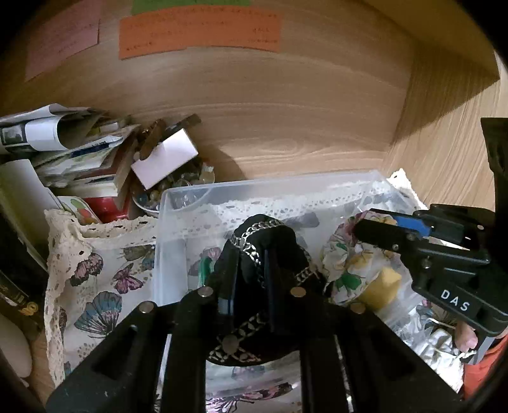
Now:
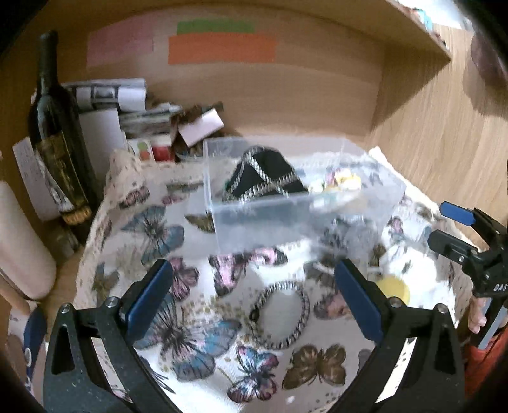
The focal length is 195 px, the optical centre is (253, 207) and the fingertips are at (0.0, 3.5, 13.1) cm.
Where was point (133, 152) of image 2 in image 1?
[70, 210]
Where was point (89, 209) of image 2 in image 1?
[34, 304]
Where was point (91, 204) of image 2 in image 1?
[35, 294]
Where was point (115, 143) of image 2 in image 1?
[41, 203]
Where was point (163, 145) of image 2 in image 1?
[108, 196]
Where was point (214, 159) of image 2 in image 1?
[186, 209]
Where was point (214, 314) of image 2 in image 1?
out of view
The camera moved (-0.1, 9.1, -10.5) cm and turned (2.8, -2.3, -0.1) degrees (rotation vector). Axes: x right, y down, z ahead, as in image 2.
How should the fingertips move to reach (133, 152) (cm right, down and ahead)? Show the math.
Match in image 1: (70, 210)
Lens distortion: too large to triangulate
Depth ≈ 24.0 cm
Right of the camera ≈ -17.6 cm
Down from the camera ≈ -8.1 cm
From the fingertips = (right, down, depth) - fingertips = (-17.6, -8.1, 24.0) - (0.0, 3.5, 13.1) = (-17.6, -11.6, 10.9) cm
Between the fingers? no
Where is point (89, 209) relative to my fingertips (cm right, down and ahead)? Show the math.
Match in image 1: (34, 304)
Lens distortion: too large to triangulate
Depth ≈ 18.2 cm
Right of the camera ≈ -20.8 cm
Down from the camera ≈ 0.3 cm
From the fingertips = (right, down, depth) - fingertips = (-20.8, 0.3, 18.2) - (0.0, 3.5, 13.1) = (-20.8, -3.2, 5.1) cm
Between the fingers? no
